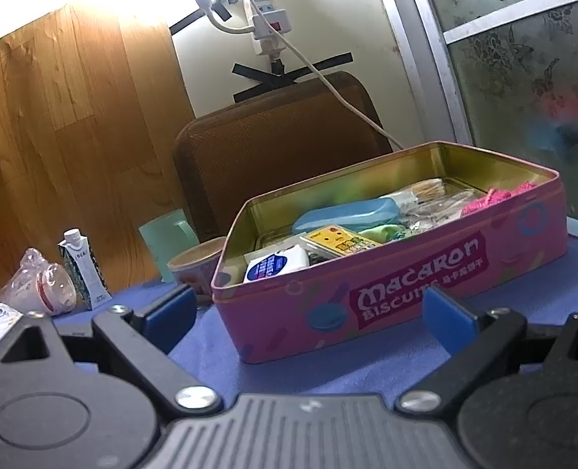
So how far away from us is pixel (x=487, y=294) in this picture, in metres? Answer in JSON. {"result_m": 0.257}
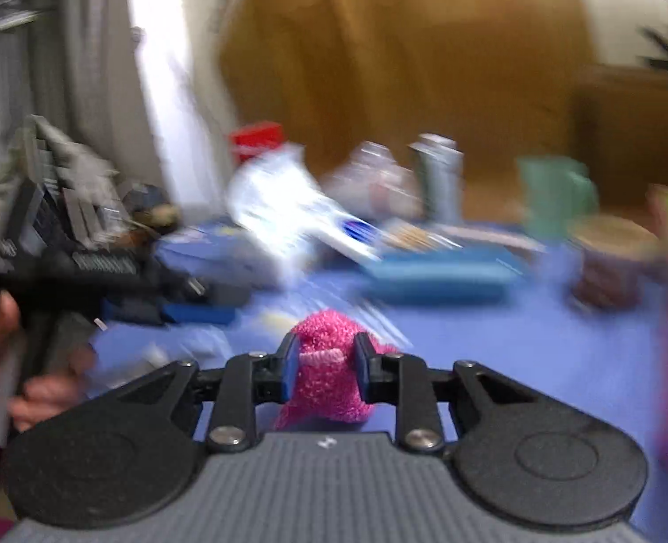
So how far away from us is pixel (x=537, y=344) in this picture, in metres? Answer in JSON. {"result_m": 0.210}
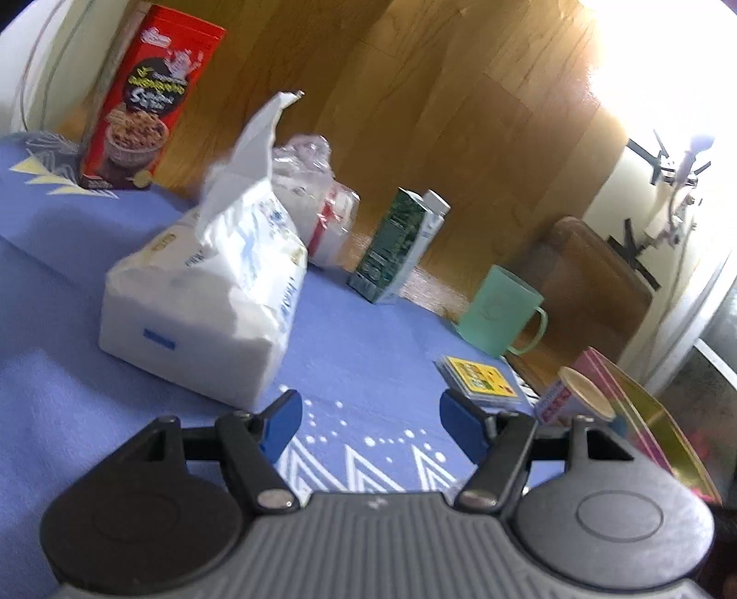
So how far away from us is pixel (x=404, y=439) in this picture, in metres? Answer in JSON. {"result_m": 0.189}
